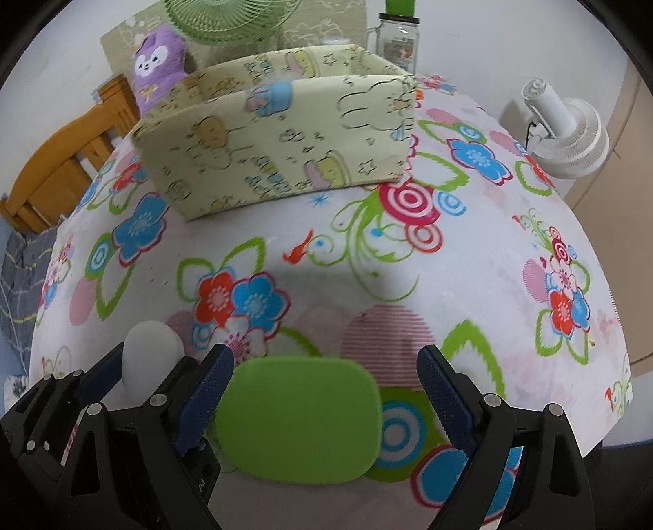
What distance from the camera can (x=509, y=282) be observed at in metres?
0.15

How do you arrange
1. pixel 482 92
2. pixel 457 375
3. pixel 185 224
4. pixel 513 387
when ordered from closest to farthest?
1. pixel 457 375
2. pixel 513 387
3. pixel 185 224
4. pixel 482 92

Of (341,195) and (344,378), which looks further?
(341,195)

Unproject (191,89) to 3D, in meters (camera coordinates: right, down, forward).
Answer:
(-0.143, -0.204, 0.184)

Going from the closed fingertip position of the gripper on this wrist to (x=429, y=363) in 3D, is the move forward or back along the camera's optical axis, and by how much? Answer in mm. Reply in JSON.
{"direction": "back", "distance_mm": 31}

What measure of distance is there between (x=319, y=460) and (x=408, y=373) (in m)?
0.07

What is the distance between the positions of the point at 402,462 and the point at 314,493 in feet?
0.17

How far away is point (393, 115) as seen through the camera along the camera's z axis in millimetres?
138

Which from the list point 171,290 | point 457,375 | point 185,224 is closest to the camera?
point 457,375

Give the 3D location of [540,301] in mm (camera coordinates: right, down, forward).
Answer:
(170, 18, 143)

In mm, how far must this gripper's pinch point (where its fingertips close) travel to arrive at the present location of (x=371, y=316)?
36

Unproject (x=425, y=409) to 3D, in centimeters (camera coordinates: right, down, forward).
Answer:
(5.8, 7.4, 12.1)

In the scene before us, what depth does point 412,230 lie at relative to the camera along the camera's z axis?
178mm

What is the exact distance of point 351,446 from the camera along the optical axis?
110 millimetres

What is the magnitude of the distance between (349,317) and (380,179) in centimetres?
11.7

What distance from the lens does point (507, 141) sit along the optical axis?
249mm

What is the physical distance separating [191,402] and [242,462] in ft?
0.22

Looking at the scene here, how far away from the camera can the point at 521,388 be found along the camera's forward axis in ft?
0.38

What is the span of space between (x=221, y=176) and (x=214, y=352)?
125 millimetres

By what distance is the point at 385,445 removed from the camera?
11.4 centimetres

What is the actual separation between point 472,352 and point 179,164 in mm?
231

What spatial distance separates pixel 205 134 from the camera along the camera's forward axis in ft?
0.41

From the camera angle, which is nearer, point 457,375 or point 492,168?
point 457,375

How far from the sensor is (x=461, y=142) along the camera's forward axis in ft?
0.78

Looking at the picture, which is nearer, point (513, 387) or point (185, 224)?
point (513, 387)

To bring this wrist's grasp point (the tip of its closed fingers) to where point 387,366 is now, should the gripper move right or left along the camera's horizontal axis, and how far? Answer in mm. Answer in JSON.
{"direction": "right", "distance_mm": 35}

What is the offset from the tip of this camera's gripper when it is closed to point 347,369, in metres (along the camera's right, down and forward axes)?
(0.011, 0.013, 0.001)
